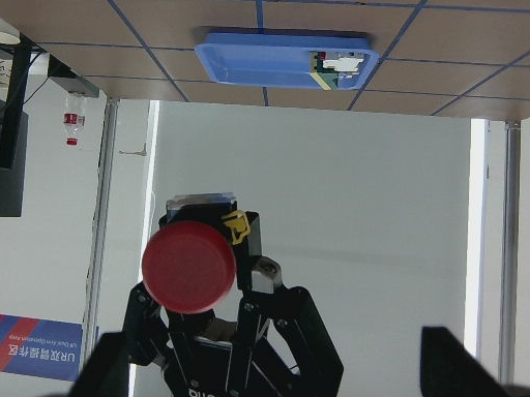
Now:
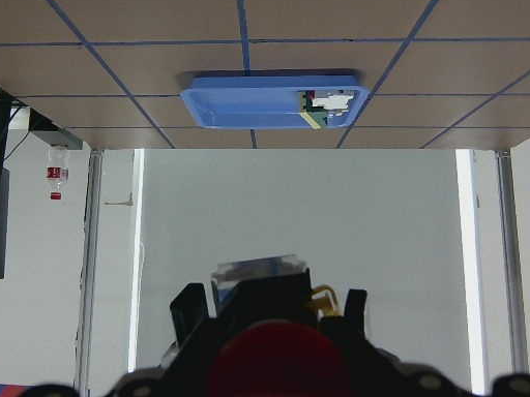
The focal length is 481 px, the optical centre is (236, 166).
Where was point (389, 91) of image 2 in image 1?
[400, 56]
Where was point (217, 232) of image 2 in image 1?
[227, 186]
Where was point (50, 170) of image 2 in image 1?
[67, 116]
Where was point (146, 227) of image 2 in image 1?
[158, 178]
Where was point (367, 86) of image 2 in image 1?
[378, 50]
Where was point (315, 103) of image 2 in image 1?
[325, 65]
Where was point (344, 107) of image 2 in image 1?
[354, 69]
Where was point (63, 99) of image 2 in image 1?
[81, 47]
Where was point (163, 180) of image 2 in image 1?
[176, 132]
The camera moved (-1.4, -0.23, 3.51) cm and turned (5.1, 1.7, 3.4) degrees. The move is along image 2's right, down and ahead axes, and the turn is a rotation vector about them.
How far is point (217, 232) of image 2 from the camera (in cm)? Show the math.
Same point in image 1: (227, 186)
Lens distortion: small
Without the rotation = (227, 186) rotated by (-5.1, -1.7, -3.4) degrees = (215, 230)
Disparity in x = 215 - 217 = -2 px, too small to triangulate
Depth by eye: about 255.2 cm
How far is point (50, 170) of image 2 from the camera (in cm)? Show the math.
Same point in image 1: (67, 116)
Lens distortion: small
Without the rotation = (67, 116) rotated by (-5.1, -1.7, -3.4) degrees = (50, 169)
Disparity in y = 169 - 170 = -1 px, too small to triangulate
Depth by eye: about 143.8 cm
